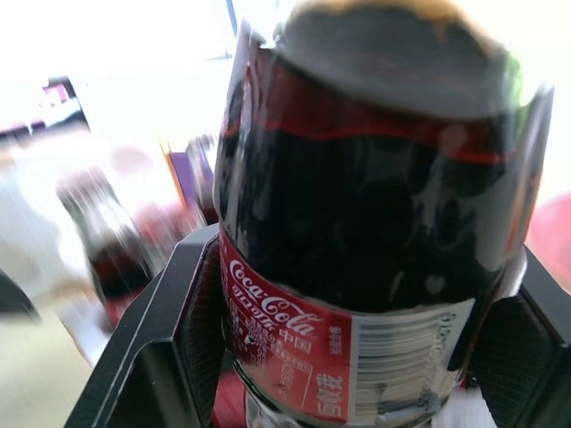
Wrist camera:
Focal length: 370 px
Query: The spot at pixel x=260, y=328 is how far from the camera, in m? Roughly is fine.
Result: about 0.06 m
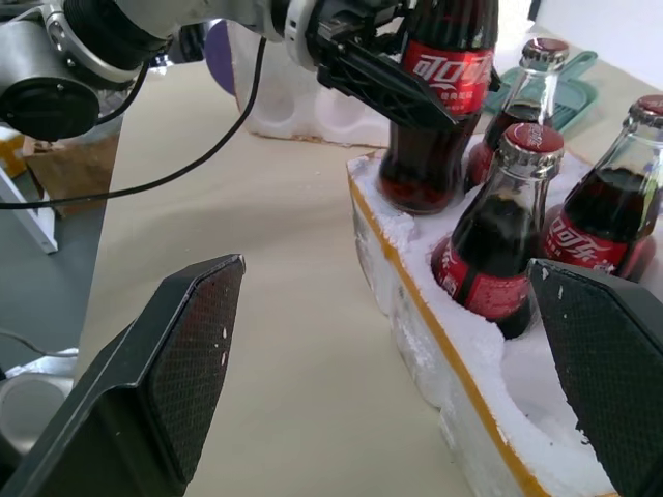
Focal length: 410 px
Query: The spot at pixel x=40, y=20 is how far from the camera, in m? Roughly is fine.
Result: about 0.28 m
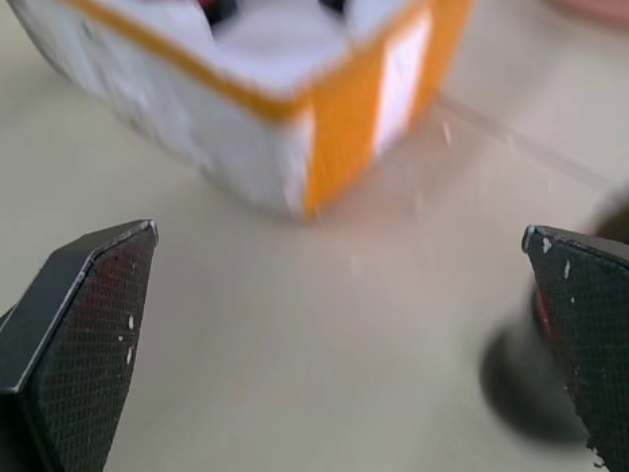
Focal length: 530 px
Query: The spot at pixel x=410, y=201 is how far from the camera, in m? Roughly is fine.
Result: about 0.30 m
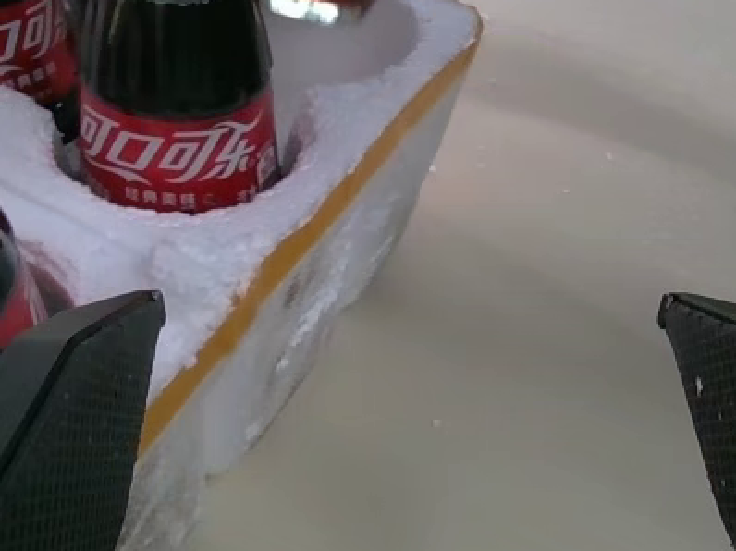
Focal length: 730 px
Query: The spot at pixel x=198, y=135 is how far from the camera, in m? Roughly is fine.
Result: about 0.17 m
